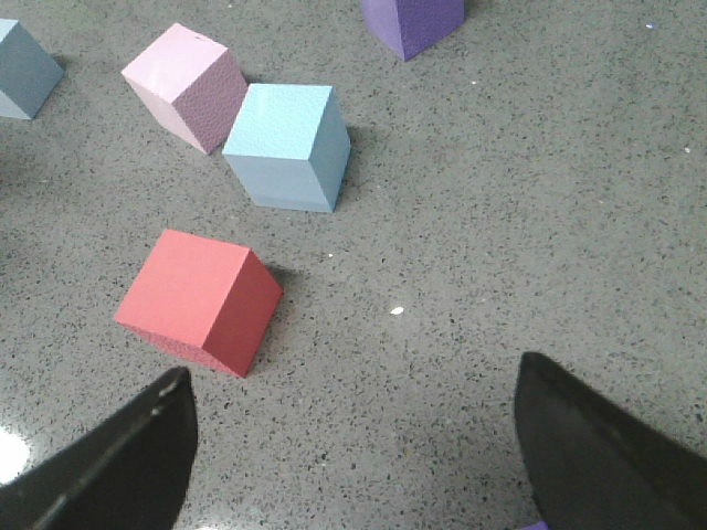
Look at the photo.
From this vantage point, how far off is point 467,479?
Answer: Close to 29 cm.
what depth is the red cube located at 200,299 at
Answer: Approximately 30 cm.
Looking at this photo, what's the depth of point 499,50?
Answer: I'd say 42 cm.
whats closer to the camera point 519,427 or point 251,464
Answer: Point 519,427 is closer.
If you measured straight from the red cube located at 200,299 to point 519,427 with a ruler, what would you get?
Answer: Somewhere around 22 cm.
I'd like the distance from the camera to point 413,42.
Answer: Approximately 43 cm.
